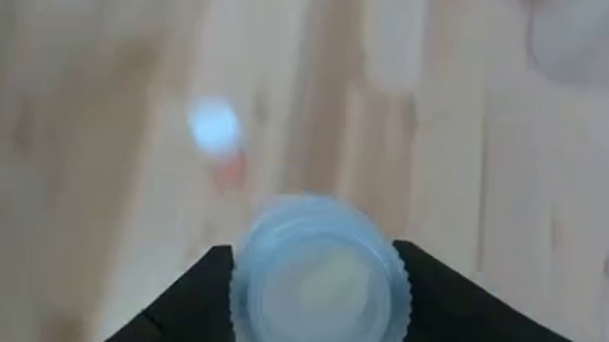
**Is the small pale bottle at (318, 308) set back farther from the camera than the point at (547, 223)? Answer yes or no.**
No

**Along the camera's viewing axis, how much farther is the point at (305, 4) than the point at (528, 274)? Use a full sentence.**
The additional distance from the camera to the point at (305, 4), beyond the point at (528, 274), is 2.0in.

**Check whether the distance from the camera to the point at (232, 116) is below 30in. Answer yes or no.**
Yes

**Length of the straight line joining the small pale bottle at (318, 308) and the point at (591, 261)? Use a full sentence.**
The distance from the small pale bottle at (318, 308) to the point at (591, 261) is 11.6in.

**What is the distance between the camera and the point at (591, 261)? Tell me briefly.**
The camera depth at the point at (591, 261) is 12.9in.

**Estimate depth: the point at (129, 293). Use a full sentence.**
Seen from the camera, the point at (129, 293) lies at a depth of 12.1in.

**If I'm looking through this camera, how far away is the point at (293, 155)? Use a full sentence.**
From the viewpoint of this photo, the point at (293, 155) is 13.4in away.

